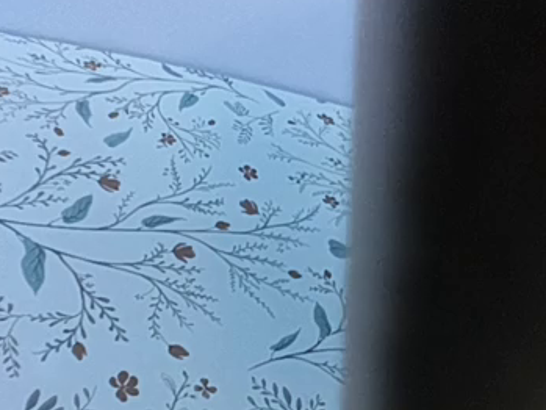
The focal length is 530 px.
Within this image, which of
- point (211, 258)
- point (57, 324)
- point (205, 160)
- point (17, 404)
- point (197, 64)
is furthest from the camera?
point (197, 64)

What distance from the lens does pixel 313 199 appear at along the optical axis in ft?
1.447

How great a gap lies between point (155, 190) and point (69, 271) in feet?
0.317

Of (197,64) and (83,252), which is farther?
(197,64)

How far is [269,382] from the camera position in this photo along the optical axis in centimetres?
30.4

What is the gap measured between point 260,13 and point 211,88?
0.277 feet

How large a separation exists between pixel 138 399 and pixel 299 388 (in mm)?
98

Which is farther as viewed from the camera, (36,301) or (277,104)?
(277,104)

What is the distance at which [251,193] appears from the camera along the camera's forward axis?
1.363ft

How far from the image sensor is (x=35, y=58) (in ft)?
1.397

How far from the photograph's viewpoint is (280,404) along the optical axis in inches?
11.59

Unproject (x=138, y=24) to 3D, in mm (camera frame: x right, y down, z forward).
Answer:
(-127, -167, 469)

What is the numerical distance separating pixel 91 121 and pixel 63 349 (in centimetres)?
19.6

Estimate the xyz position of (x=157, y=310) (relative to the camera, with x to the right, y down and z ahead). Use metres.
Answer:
(-0.070, 0.062, 0.309)

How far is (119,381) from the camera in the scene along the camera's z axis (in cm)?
26.8

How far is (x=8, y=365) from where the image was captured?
0.247 m

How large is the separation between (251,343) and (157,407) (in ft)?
0.247

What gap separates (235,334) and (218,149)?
0.172 metres

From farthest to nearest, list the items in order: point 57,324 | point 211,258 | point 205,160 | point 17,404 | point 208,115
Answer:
1. point 208,115
2. point 205,160
3. point 211,258
4. point 57,324
5. point 17,404

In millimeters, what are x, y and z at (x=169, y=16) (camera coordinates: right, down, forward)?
(-99, -174, 471)

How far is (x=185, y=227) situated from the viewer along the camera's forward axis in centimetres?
36.4

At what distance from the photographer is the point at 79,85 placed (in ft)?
1.392

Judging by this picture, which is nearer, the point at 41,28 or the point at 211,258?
the point at 211,258
